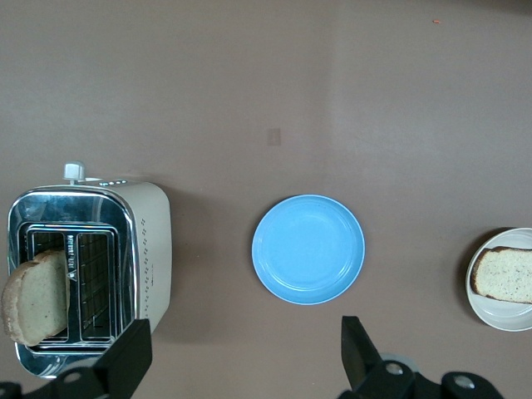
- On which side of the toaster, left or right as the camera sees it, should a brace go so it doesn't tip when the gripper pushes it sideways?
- Left.
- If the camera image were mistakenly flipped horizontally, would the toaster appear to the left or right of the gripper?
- Right.
